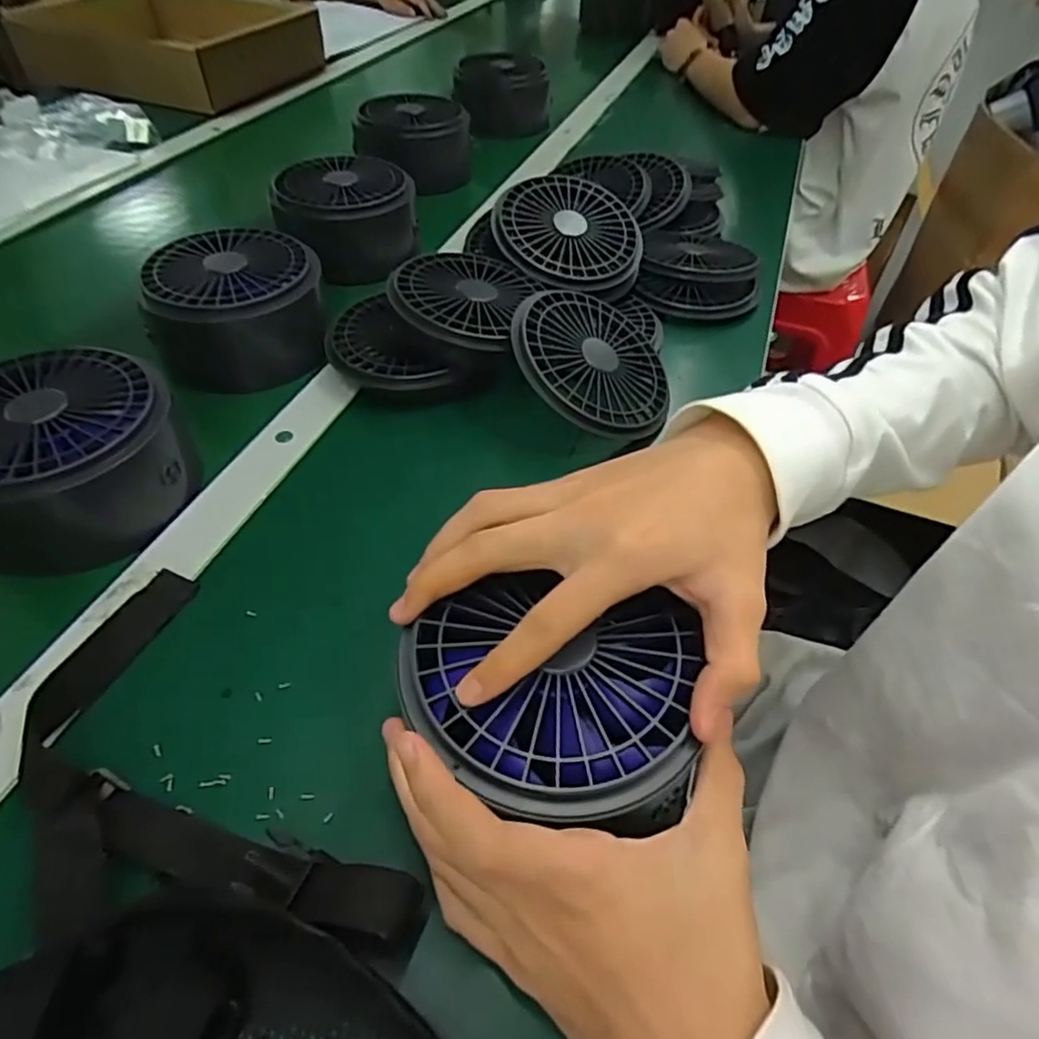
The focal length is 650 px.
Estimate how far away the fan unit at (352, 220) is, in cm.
61.7
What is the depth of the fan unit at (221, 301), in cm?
51.6
